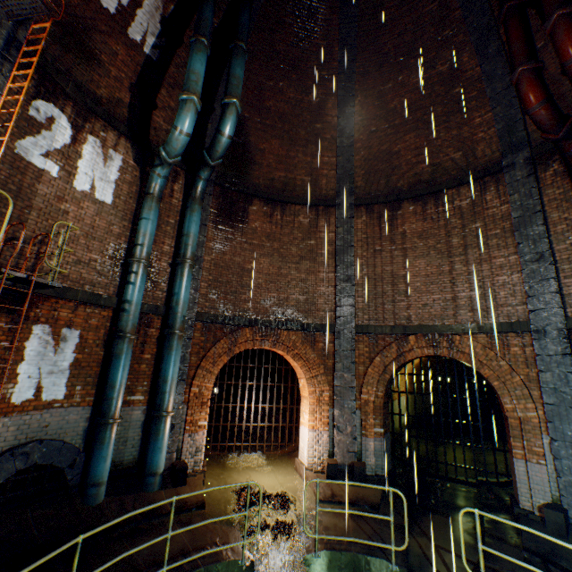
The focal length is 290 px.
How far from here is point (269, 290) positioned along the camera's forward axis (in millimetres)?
10367

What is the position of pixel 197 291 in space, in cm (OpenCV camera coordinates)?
(-283, 19, 912)

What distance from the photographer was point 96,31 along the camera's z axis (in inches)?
299

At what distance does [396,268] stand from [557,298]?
168 inches

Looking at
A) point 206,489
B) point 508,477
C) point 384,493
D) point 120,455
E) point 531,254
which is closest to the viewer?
point 206,489

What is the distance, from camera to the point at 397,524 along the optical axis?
22.4 ft

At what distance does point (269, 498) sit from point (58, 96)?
38.5 ft

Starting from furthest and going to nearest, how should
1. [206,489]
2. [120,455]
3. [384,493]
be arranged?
1. [384,493]
2. [120,455]
3. [206,489]

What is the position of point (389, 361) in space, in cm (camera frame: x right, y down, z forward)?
(338, 247, 937)

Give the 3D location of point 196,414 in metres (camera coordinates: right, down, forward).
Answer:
(-2.66, 3.79, 8.46)

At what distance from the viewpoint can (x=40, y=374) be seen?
6219 millimetres

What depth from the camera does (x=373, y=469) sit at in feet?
28.5

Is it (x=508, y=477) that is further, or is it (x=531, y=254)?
(x=508, y=477)

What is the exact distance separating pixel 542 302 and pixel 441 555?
637 centimetres

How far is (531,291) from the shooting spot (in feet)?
25.0

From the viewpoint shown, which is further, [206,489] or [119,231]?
[119,231]

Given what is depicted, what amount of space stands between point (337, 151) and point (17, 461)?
13010 mm

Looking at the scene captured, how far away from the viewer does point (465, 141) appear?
987cm

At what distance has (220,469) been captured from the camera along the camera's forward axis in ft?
31.7

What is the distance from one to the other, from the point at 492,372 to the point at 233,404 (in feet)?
29.6

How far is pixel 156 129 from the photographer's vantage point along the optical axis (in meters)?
9.22

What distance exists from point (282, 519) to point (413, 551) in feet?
9.65

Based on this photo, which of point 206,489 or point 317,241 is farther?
point 317,241
